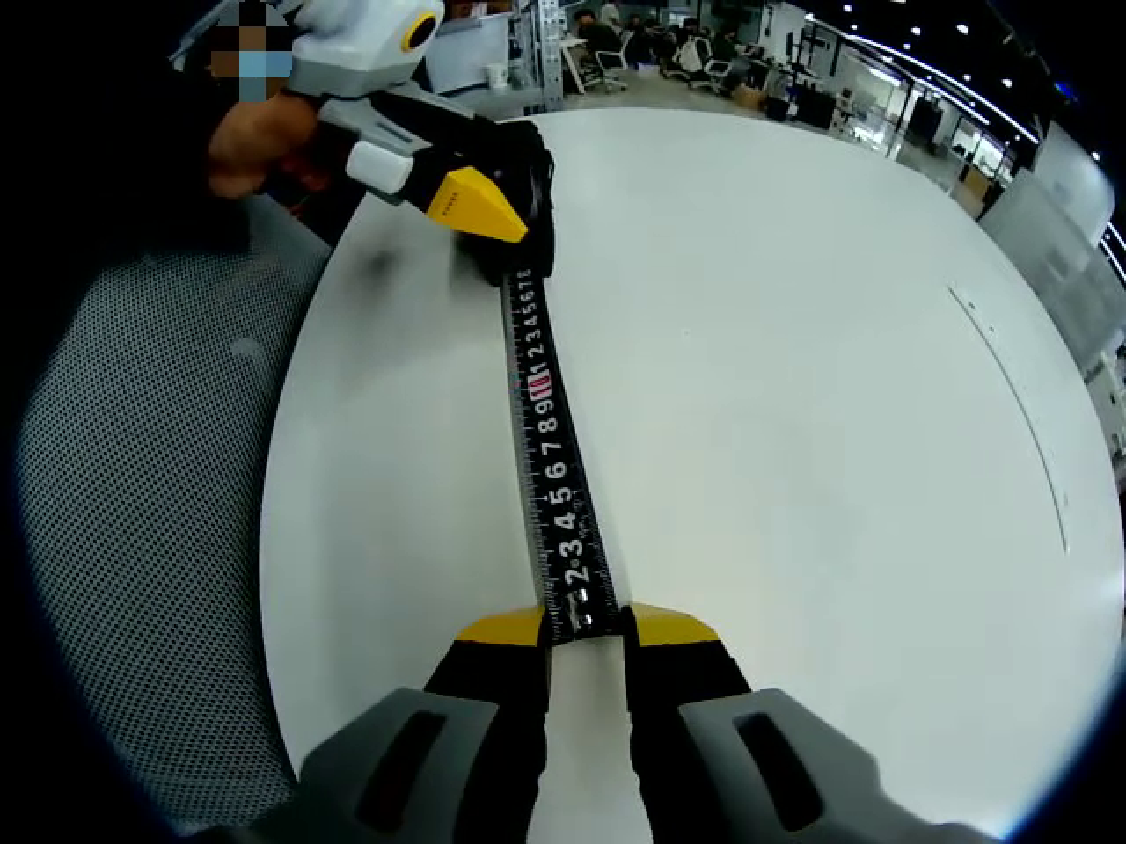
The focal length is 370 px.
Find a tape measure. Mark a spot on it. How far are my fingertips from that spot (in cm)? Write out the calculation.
Where the fingertips would meet: pixel (588, 602), depth: about 12.5 cm
Tape measure: pixel (565, 540), depth: about 12.4 cm
Forward = object depth - fingertip depth = 12.4 - 12.5 = -0.1 cm
Right of the fingertips: about -0.8 cm
Down from the fingertips: about -2.5 cm
Distance = sqrt(forward^2 + right^2 + down^2) = sqrt((-0.1)^2 + (-0.8)^2 + (-2.5)^2) = 2.6 cm
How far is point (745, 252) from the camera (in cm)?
21.4
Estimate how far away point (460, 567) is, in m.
0.133
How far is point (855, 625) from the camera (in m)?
0.110
